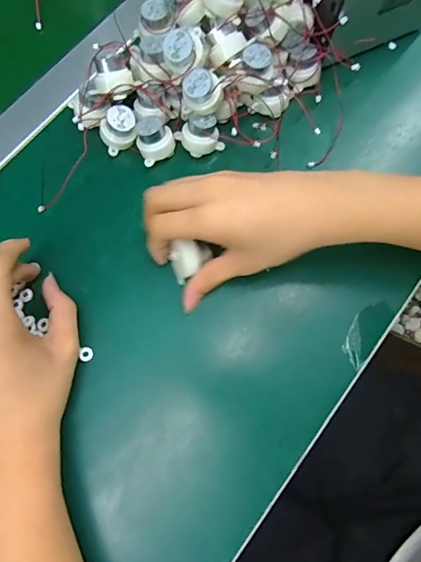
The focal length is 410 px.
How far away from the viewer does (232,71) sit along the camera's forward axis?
345 millimetres

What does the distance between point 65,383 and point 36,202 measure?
0.527 feet

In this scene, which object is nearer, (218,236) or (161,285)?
(218,236)

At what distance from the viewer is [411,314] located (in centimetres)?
101.2

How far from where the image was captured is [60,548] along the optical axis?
0.263 m

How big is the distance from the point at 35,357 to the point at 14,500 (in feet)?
0.283

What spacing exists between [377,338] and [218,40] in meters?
0.274

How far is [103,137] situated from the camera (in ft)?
1.180

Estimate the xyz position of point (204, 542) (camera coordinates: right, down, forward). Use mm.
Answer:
(-5, 205, 324)

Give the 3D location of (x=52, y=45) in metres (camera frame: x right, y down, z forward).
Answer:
(-0.242, -0.362, 0.631)

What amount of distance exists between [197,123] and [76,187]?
0.119 m

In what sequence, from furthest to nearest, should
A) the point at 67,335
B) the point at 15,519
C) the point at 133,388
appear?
the point at 133,388
the point at 67,335
the point at 15,519

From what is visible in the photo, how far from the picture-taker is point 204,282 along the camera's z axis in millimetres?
319

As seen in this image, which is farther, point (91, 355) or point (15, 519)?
point (91, 355)

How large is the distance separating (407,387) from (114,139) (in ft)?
1.313

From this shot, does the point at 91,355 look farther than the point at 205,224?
Yes

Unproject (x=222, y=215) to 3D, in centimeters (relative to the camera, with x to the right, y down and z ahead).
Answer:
(0.8, -4.5, 28.1)

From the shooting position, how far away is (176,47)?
31.7cm

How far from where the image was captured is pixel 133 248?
1.141 ft

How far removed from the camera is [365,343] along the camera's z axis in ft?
1.080

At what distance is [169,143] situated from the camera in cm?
35.9

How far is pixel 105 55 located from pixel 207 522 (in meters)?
0.387

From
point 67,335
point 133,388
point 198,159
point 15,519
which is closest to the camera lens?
point 15,519
